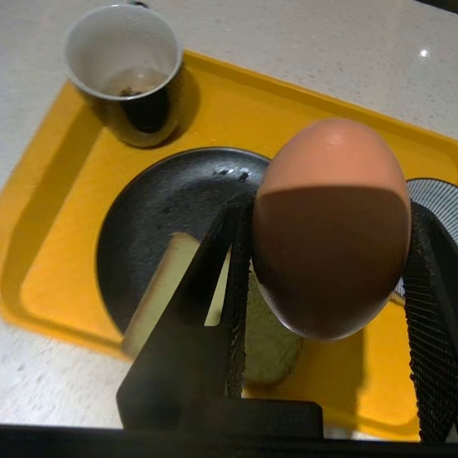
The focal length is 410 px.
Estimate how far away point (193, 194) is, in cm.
36.2
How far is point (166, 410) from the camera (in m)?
0.07
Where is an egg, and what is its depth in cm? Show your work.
Pixel: (331, 223)
Opposite edges: (253, 229), (411, 229)
Apparent size = 411 - 253 = 158 px
Actual size: about 4.2 cm
Distance = focal length * actual size / apparent size = 410 * 4.2 / 158 = 10.9 cm
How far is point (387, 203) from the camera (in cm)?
10.4
